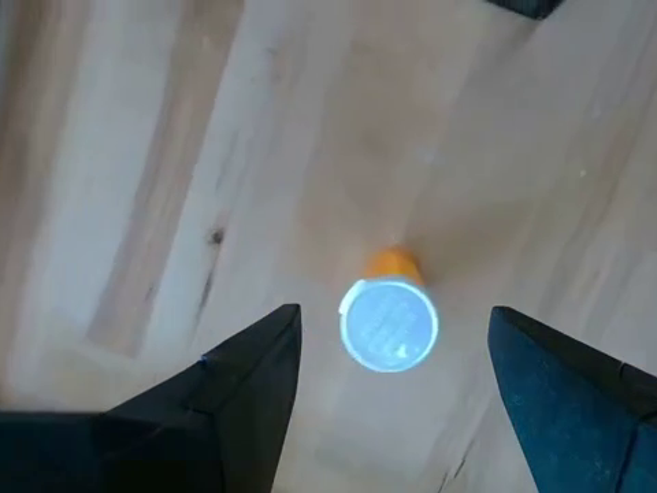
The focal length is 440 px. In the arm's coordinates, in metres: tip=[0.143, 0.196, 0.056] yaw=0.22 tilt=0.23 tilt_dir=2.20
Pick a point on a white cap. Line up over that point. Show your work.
White cap: pixel (390, 323)
Going straight down, the gripper lands at: (405, 309)
Error right in the image ≈ -0.004 m
Error up in the image ≈ -0.005 m
Image right, in the arm's axes = (cos(yaw), sin(yaw)) = (cos(0.22), sin(0.22)) = (0.976, 0.218)
Image up, in the arm's axes = (-sin(yaw), cos(yaw)) = (-0.218, 0.976)
Move = error right × image right + error up × image up = -0.004 × (0.976, 0.218) + (-0.005) × (-0.218, 0.976) = (-0.003, -0.006) m
Target = tip + move = (0.143, 0.196) + (-0.003, -0.006) = (0.140, 0.190) m
Distance to move = √((-0.003)² + (-0.006)²) = 0.007 m
Lined up already (within 0.02 m)? 0.007 < 0.02, so yes
